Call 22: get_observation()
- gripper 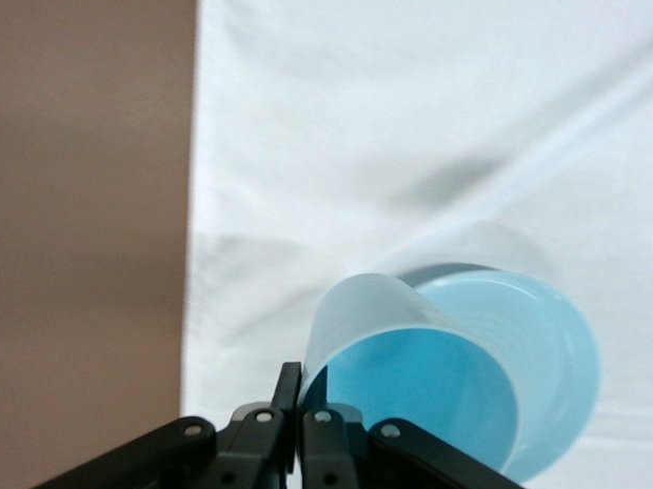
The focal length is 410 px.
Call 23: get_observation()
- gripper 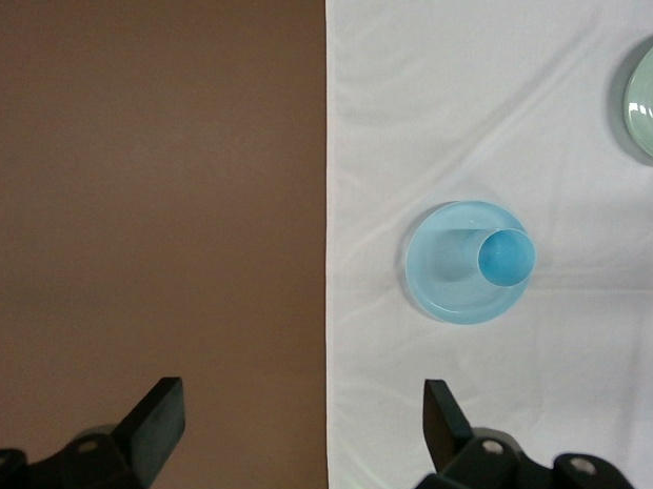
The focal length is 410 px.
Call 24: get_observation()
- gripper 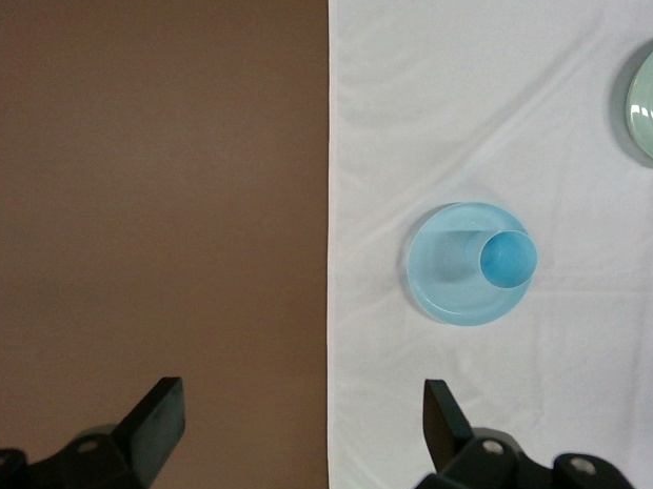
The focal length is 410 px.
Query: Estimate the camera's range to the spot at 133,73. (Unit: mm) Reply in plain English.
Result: Measured from the camera, the spot at 133,73 is 565mm away.
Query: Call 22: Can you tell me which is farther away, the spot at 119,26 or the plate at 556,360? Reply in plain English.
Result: Of the spot at 119,26 and the plate at 556,360, the more remote from the camera is the plate at 556,360.
